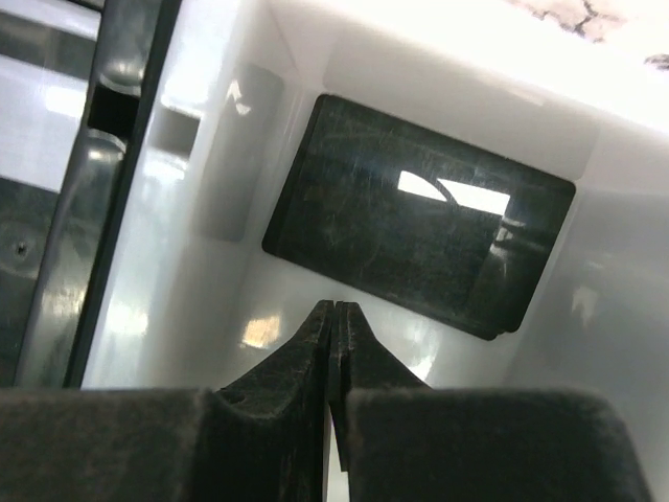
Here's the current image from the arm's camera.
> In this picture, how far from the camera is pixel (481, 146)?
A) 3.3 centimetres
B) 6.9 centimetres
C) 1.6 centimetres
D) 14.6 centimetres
D
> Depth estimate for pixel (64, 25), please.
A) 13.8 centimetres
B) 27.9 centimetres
A
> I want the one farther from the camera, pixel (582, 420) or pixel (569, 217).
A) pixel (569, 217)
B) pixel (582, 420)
A
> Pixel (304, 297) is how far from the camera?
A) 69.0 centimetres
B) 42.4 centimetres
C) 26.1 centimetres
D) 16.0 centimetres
D
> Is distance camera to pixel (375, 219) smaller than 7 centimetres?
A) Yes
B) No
B
